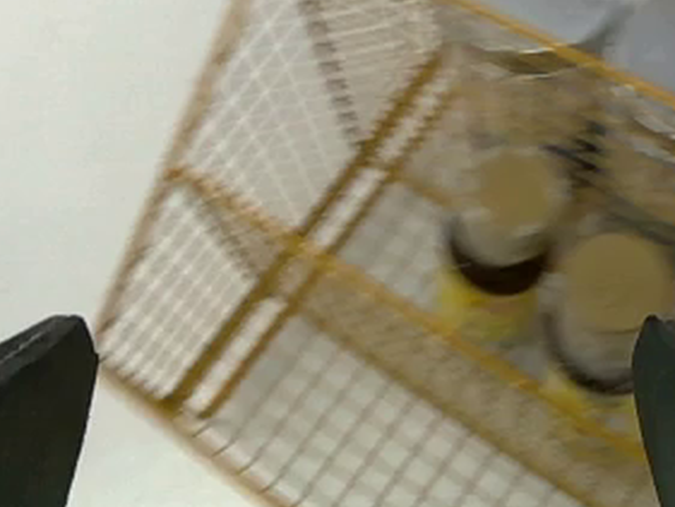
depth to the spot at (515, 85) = 29.0 centimeters
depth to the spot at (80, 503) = 44.5 centimeters
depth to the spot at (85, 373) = 15.0 centimeters
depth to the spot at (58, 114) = 53.2 centimeters
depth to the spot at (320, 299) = 45.6 centimeters
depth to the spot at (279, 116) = 50.2 centimeters
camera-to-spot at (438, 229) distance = 45.7 centimeters
